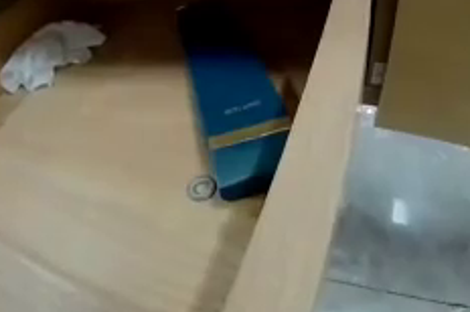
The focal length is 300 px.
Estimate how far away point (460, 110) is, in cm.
13.3
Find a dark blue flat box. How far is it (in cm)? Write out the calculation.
Position in the image: (238, 116)
Edge pixels: (194, 108), (280, 90)
Size in pixels = √((280 - 194)² + (108 - 90)²) = 88 px
Physical size ≈ 4.5 cm
Distance from the camera = focal length · physical size / size in pixels = 300 · 4.5 / 88 = 15.3 cm
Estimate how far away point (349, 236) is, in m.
0.467
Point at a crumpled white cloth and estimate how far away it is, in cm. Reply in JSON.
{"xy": [49, 51], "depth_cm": 26.9}
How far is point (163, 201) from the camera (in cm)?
15.5
